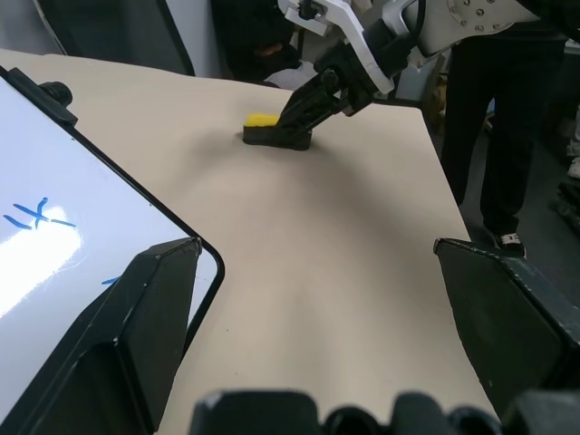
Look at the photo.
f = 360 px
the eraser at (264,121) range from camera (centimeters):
37.6
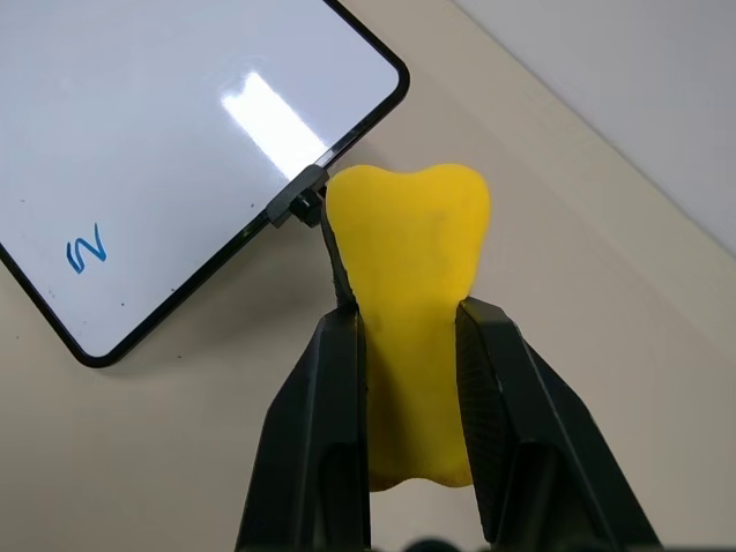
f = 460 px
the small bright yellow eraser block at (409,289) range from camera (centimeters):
9.5
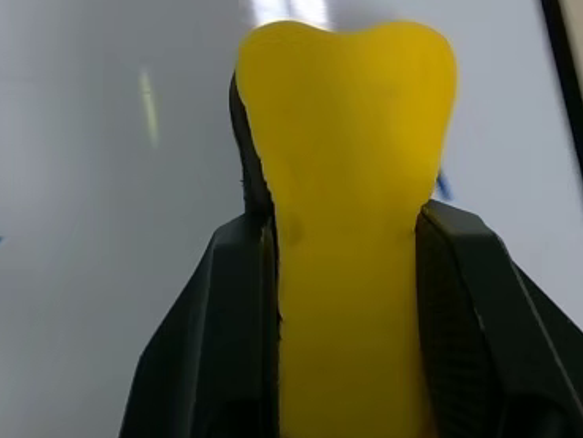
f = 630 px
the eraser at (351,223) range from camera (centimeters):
9.2
